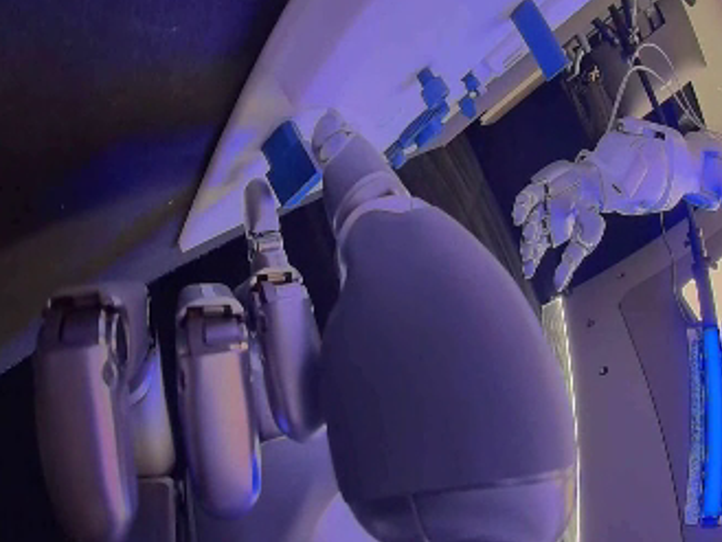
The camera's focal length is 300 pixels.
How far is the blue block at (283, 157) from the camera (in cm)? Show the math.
Physical size ≈ 2.6 cm
Endpoints: (272, 135), (304, 195)
Size in the image = √((304 − 272)² + (195 − 135)²) = 68 px
Depth = focal length × physical size ÷ size in the image = 300 × 2.6 ÷ 68 = 11.5 cm
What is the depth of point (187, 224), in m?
0.142
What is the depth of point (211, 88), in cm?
8.4
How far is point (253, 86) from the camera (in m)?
0.089
